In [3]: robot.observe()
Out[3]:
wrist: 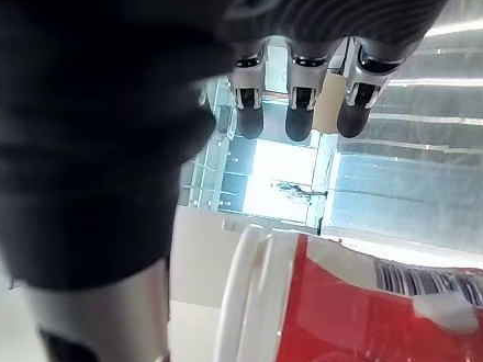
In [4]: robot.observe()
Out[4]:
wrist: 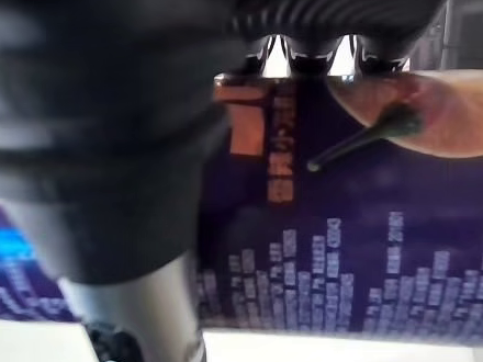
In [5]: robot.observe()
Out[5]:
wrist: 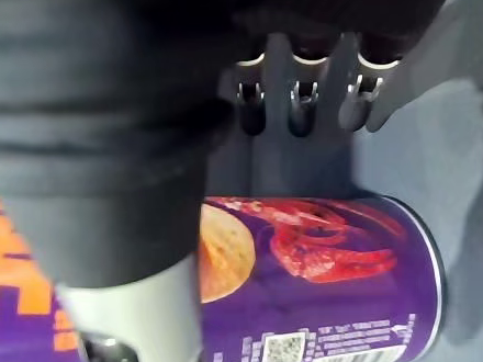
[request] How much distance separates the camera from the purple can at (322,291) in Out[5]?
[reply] 0.120 metres.
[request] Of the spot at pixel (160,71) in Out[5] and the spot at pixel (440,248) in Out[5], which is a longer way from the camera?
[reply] The spot at pixel (440,248) in Out[5].
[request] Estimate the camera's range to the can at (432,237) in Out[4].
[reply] 0.071 metres.
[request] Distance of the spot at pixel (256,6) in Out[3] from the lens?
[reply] 0.068 metres.
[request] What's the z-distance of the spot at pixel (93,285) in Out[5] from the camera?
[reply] 0.064 metres.
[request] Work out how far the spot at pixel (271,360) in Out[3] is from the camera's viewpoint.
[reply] 0.099 metres.
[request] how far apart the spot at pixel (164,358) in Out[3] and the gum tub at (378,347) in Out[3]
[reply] 0.062 metres.
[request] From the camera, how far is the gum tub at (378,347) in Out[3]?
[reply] 0.095 metres.
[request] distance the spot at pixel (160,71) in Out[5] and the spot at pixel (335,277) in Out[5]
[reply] 0.104 metres.
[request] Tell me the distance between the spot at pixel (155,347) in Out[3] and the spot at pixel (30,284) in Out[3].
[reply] 0.028 metres.
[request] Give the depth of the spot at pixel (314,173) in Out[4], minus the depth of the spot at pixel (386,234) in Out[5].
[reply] -0.066 metres.
